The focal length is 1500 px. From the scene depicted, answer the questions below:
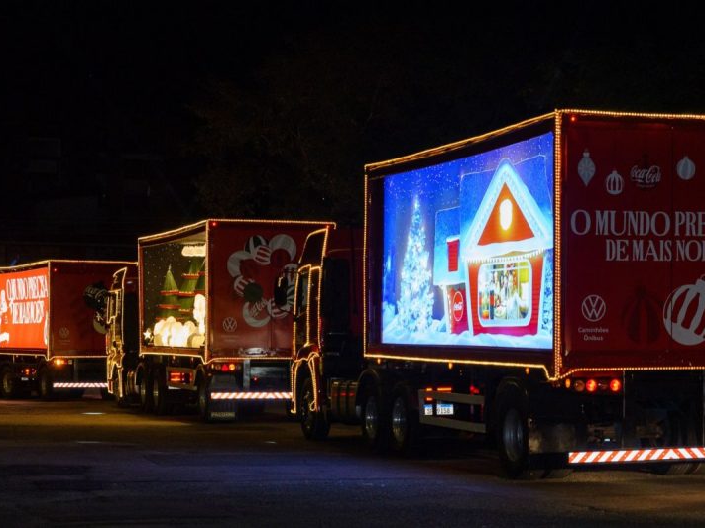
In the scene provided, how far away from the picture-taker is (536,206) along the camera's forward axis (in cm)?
1599

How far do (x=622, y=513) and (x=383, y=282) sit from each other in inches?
289

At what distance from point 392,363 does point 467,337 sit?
9.73 ft

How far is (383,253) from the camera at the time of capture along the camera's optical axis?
67.5ft

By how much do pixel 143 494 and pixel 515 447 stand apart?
4177 millimetres

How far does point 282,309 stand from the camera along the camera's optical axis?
1036 inches

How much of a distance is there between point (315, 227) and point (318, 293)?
472cm

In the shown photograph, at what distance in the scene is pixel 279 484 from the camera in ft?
53.0

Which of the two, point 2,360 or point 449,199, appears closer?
point 449,199

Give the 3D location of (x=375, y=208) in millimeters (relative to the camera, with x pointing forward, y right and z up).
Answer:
(20644, 315, 767)

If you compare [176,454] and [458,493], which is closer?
[458,493]

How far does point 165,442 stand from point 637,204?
9.51 m

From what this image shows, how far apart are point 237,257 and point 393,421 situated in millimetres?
7781

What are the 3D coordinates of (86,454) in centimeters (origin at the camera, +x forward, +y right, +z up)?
(2005, -357, -256)

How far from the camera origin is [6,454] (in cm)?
1996

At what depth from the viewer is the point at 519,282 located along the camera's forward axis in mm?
16391

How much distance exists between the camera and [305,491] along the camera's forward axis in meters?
15.5

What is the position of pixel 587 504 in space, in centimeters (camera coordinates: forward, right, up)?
(1457, 229, -235)

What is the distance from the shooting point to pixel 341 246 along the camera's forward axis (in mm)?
22984

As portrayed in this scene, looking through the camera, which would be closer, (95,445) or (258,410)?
(95,445)

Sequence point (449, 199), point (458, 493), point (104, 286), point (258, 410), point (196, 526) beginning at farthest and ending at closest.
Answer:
point (104, 286)
point (258, 410)
point (449, 199)
point (458, 493)
point (196, 526)

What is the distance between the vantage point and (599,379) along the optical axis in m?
15.7

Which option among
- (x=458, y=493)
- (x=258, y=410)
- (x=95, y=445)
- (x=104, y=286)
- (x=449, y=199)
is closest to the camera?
(x=458, y=493)
